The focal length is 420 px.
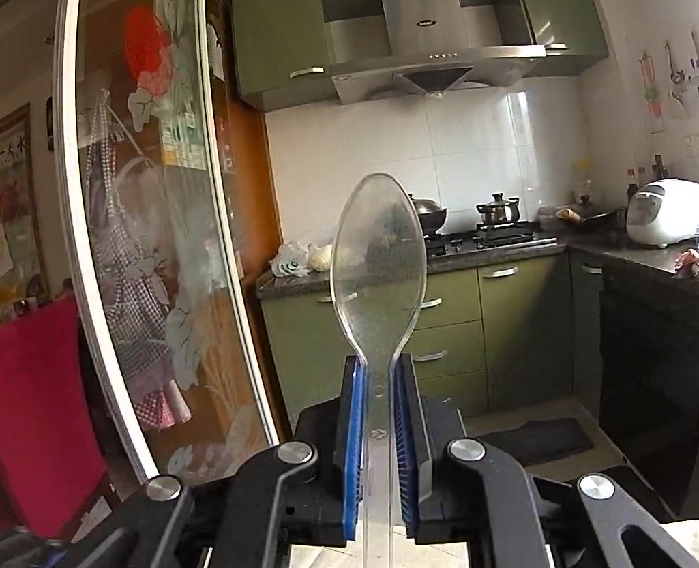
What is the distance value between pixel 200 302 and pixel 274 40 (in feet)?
3.943

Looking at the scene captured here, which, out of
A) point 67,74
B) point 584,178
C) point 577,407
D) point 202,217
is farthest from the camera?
point 584,178

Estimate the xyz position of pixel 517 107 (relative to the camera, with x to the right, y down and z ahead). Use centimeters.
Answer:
(88.0, -92.9, 194.7)

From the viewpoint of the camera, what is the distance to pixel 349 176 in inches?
82.38

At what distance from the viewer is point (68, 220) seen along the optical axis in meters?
0.660

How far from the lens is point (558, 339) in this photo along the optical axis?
63.27 inches

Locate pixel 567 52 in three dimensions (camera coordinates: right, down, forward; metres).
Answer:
(0.980, -1.046, 1.506)

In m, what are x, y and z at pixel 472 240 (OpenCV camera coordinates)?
(0.538, -0.190, 1.785)

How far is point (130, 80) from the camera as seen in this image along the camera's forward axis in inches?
34.91

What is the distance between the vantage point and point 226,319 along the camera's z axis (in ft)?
4.635

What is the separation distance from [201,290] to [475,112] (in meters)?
1.605

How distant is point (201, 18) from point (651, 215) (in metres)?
1.783

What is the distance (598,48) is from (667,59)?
39.4 cm

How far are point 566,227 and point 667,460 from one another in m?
1.150

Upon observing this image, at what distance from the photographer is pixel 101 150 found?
0.776 metres

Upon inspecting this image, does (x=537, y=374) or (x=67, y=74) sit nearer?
(x=67, y=74)

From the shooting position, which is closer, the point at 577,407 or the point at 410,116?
the point at 577,407

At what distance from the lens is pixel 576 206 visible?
66.01 inches

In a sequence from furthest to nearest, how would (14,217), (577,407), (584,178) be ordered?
(14,217), (584,178), (577,407)

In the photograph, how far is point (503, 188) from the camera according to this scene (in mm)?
2033

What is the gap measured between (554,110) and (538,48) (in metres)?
0.594

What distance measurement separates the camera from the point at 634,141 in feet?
4.970

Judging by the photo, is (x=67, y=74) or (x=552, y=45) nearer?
(x=67, y=74)
